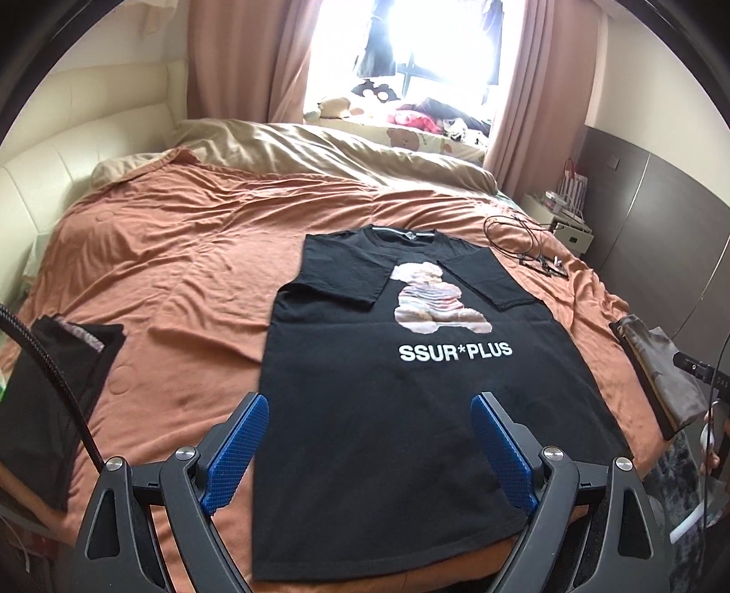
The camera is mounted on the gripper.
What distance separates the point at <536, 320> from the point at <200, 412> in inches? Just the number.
24.1

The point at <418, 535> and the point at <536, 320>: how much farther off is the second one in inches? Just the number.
12.4

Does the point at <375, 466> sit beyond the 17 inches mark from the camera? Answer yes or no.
no

